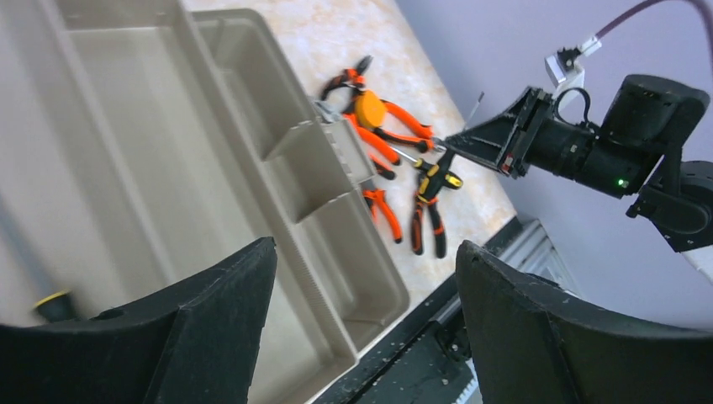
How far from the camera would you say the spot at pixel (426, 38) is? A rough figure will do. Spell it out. Eighty-four centimetres
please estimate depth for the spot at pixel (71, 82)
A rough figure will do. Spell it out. Twenty-two centimetres
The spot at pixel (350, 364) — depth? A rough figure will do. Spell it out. Thirty-two centimetres
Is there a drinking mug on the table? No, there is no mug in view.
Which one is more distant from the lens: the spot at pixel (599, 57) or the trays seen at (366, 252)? The spot at pixel (599, 57)
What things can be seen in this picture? Grey compartment container, hand tools including pliers, black robot arm, gripper fingers, tabletop
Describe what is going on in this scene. A robot's wrist camera looks down at a table where a large, mostly empty grey container with compartments sits beside a small pile of hand tools. The tools have orange, black and yellow parts, and another black robot arm reaches in from the right. Dark gripper fingers show at the bottom of the picture.
